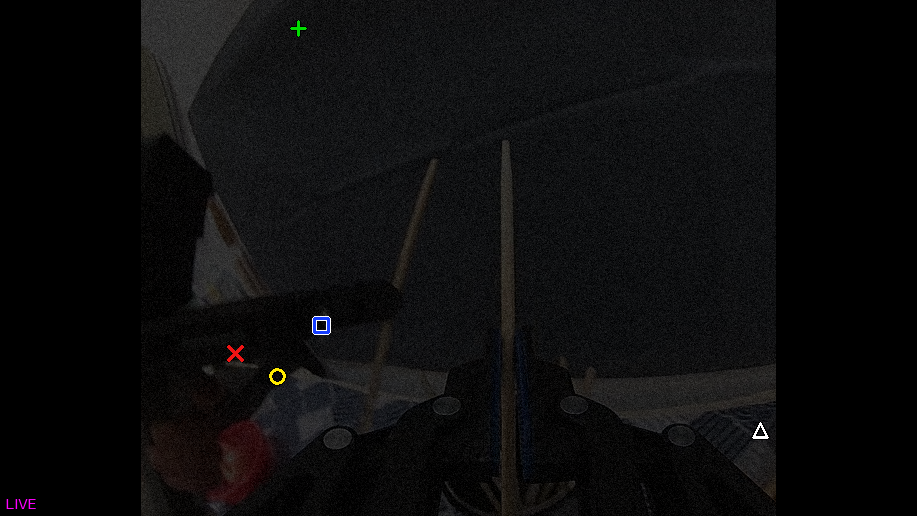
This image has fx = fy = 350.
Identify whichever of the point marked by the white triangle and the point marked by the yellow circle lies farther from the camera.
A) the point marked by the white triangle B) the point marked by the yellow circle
B)
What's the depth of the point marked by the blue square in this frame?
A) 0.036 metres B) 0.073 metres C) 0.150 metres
C)
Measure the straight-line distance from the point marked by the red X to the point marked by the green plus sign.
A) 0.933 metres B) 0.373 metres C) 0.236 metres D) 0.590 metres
B)
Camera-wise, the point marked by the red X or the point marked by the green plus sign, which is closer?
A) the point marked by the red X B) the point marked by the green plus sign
A)
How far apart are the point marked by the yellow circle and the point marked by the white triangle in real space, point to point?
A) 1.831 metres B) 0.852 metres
B)
